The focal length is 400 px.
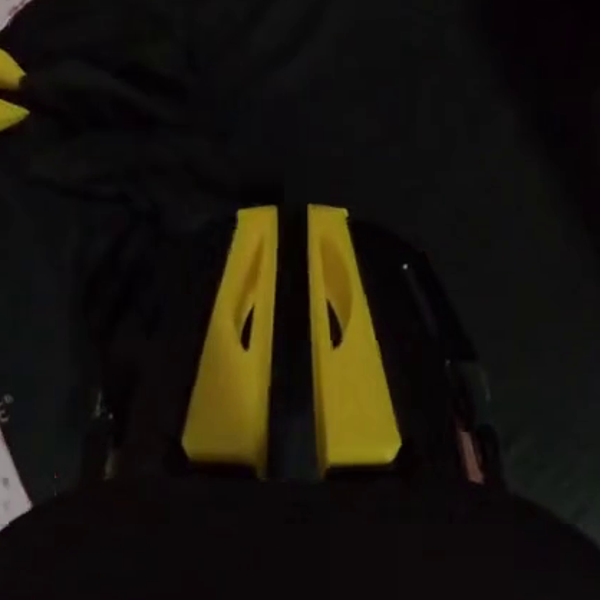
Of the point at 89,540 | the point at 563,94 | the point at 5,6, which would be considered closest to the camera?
the point at 89,540

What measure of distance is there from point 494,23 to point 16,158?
25.6 cm

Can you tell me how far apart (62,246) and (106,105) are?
0.073m

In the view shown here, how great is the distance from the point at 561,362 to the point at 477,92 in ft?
0.417

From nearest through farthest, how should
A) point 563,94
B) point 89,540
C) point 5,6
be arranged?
point 89,540
point 563,94
point 5,6

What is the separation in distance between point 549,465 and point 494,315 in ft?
0.271

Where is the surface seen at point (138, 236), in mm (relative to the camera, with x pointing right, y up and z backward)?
(-74, 27, -173)

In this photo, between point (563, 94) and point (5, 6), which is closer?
point (563, 94)

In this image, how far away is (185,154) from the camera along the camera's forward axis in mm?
166

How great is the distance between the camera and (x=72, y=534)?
4.8 cm

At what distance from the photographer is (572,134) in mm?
147

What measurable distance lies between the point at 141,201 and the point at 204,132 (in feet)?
0.141

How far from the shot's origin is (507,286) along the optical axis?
0.528 ft

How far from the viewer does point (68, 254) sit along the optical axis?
179 mm

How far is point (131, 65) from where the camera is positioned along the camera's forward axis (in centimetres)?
16.3

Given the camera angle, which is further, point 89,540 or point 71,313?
point 71,313

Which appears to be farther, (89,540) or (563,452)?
(563,452)

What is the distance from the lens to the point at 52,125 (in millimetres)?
172

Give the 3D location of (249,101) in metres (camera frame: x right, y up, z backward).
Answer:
(-0.023, 0.088, -0.163)

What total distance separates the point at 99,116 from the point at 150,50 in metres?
0.042

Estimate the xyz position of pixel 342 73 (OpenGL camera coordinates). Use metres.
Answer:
(0.020, 0.099, -0.158)

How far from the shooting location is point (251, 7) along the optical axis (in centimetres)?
15.8

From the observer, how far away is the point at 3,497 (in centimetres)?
20.8
